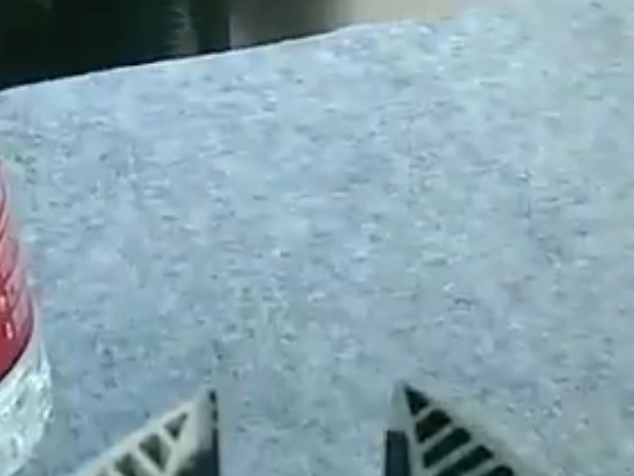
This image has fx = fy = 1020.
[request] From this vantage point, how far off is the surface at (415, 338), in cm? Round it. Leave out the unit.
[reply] 28
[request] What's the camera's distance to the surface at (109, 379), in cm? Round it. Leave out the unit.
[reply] 27
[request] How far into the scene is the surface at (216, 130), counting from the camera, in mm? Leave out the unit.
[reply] 357
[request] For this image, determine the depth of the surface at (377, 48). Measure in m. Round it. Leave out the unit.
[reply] 0.40
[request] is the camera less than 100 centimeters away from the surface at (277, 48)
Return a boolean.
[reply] true
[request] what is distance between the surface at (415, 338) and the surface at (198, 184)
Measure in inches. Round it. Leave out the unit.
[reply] 4
